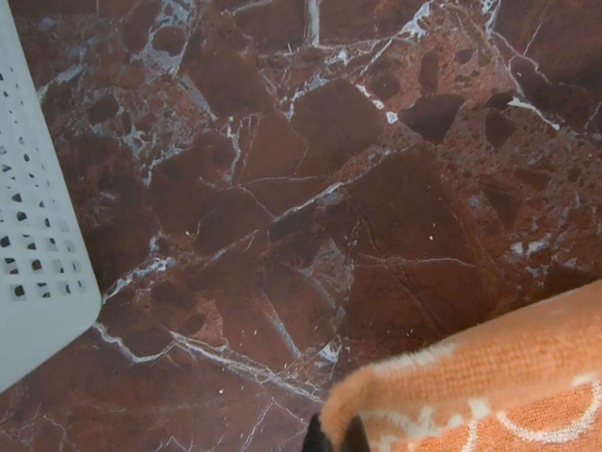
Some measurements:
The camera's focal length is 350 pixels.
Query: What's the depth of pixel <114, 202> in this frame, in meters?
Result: 0.217 meters or so.
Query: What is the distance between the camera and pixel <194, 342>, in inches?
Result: Pixel <194, 342> sits about 8.0 inches away.
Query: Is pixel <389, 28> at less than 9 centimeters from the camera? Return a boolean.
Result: false
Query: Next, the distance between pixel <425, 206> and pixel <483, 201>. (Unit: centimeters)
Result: Somewhere around 2.9 centimeters.
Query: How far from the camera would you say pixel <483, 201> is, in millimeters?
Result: That's 167 millimeters.
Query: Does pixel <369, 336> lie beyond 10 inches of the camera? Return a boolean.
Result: false
